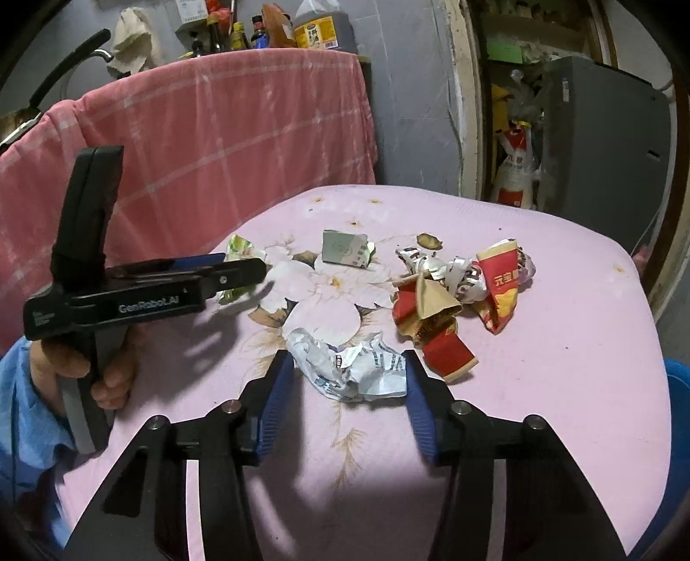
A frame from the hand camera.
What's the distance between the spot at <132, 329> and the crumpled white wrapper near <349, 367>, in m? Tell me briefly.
Estimated: 0.149 meters.
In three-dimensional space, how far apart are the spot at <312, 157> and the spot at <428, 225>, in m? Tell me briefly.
Close to 0.278 meters.
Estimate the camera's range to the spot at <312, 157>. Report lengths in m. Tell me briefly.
Estimated at 0.423 meters.
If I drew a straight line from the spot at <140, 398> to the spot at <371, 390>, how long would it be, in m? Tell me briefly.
Just about 0.164 meters.
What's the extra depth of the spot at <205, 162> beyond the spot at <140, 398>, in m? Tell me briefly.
Just about 0.133 meters.
